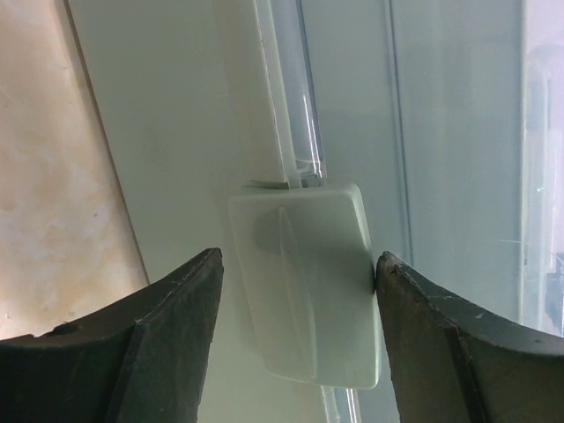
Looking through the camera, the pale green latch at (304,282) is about 15.5 cm away.
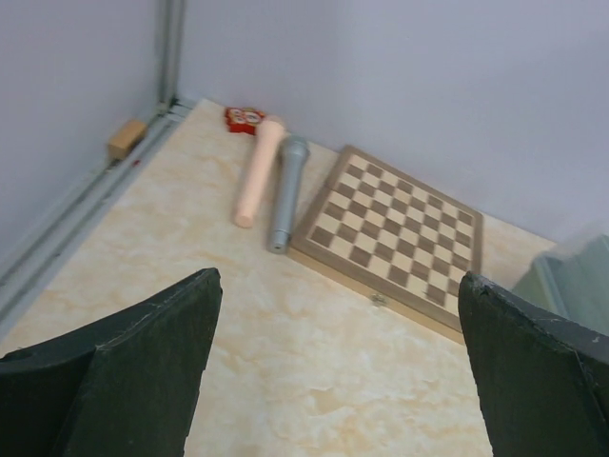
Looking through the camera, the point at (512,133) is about 67.4 cm away.
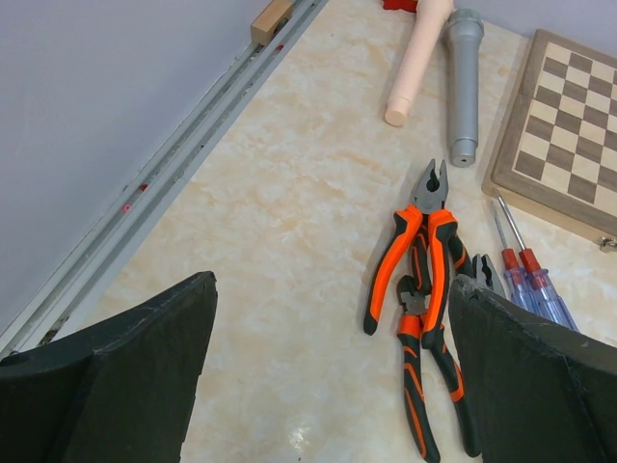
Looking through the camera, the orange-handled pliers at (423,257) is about 38.6 cm away.
